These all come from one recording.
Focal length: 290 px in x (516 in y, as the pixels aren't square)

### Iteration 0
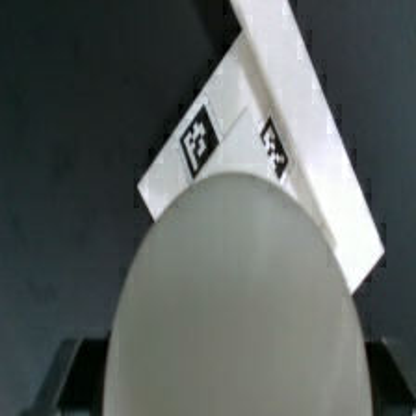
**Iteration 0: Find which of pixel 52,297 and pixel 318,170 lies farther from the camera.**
My answer is pixel 52,297.


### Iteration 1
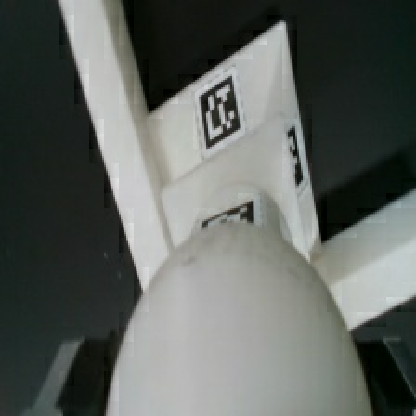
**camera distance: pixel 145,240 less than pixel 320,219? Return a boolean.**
True


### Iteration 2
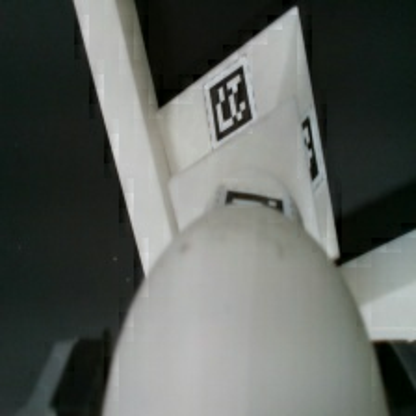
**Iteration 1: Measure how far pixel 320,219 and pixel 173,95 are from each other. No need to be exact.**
About 11 centimetres apart.

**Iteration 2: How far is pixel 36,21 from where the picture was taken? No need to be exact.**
That's 18 centimetres.

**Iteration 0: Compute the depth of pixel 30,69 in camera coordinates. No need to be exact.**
19 centimetres or so.

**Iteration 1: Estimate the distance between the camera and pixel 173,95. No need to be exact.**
Around 18 centimetres.

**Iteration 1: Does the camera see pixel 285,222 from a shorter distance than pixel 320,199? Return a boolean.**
True

